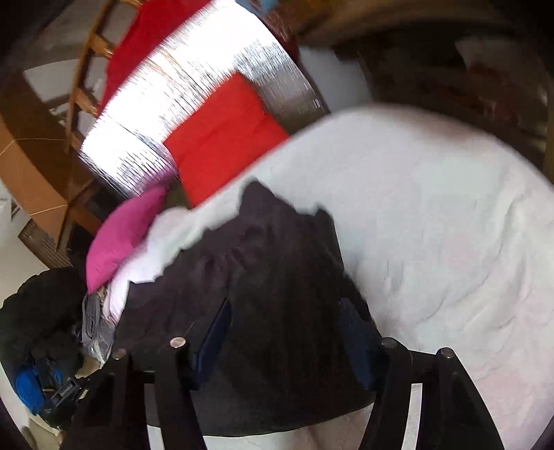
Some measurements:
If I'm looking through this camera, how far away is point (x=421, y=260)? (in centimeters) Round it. about 17 centimeters
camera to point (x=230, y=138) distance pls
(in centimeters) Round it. about 62 centimeters
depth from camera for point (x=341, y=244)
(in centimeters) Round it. about 23 centimeters
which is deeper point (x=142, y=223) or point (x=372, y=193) point (x=142, y=223)
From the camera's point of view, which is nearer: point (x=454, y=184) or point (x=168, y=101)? point (x=454, y=184)
